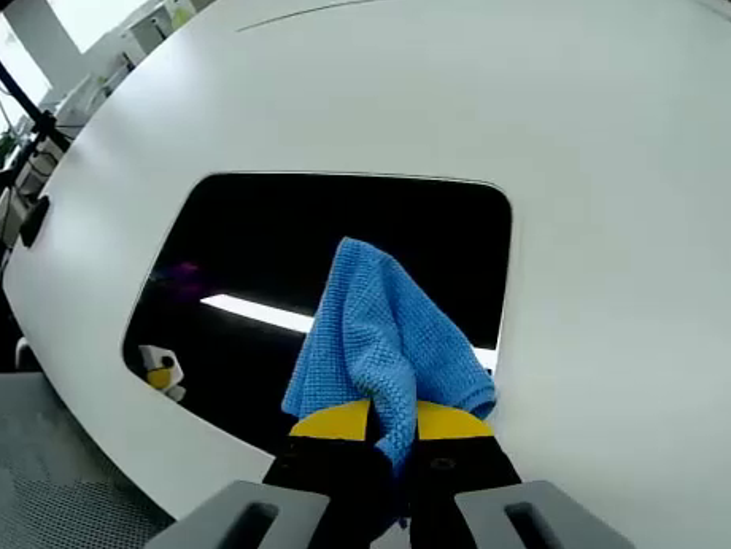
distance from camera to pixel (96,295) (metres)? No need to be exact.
0.22 metres from the camera.

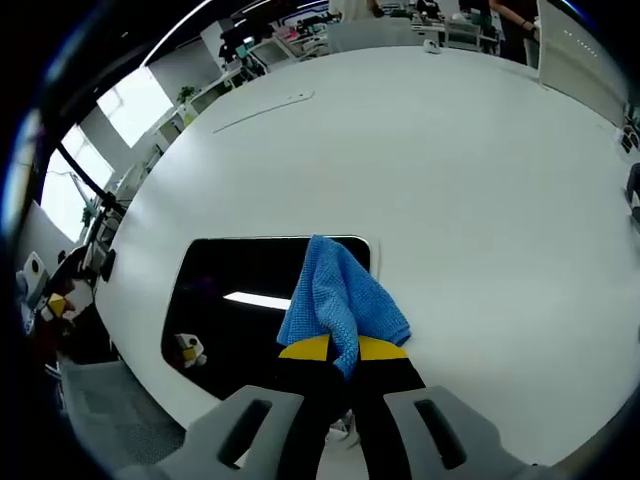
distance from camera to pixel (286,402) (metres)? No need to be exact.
0.05 metres from the camera.

